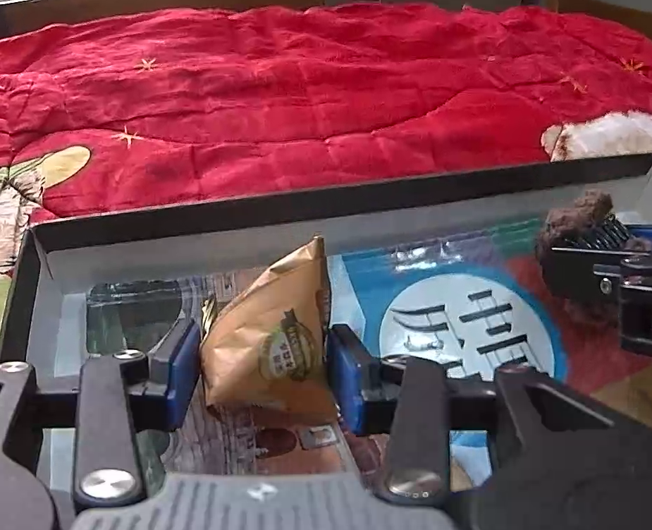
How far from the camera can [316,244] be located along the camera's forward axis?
15.1 cm

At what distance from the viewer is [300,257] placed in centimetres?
14.8

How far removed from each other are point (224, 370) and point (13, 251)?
15.6 centimetres

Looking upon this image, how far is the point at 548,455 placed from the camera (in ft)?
0.224

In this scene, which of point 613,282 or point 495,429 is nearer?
point 495,429

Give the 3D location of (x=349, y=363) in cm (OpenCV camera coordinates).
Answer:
(0.6, 2.2, 11.7)

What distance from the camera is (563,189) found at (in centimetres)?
24.5

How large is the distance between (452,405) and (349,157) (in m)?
0.210

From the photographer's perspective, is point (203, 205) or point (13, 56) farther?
point (13, 56)

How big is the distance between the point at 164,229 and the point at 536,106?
0.957ft

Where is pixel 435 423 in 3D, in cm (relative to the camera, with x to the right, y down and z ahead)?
(1.8, 2.6, 8.2)

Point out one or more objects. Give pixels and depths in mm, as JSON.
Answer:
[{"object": "red teddy-bear quilt", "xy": [242, 97], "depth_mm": 329}]

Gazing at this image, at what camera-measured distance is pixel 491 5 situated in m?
1.319

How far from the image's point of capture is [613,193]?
0.257 m

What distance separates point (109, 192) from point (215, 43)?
0.187 m

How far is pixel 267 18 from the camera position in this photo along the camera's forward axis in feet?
1.385

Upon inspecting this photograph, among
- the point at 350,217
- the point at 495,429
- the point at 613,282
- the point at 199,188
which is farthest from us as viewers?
the point at 199,188

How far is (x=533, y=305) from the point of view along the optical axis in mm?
214
